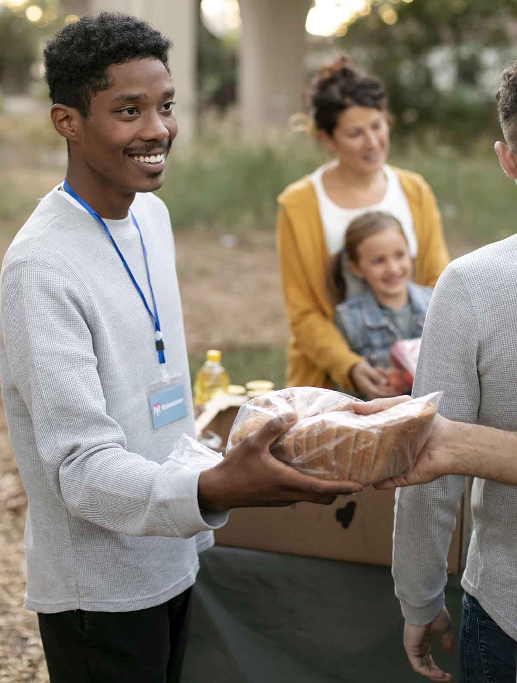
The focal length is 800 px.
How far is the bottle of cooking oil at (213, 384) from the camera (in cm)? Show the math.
Edge pixels: (221, 353), (196, 411)
True size ≈ 26.2 cm
Size in the image = √((221 − 196)² + (411 − 353)²) = 63 px
Depth = focal length × true size / size in the image = 800 × 26.2 / 63 = 332.7 cm
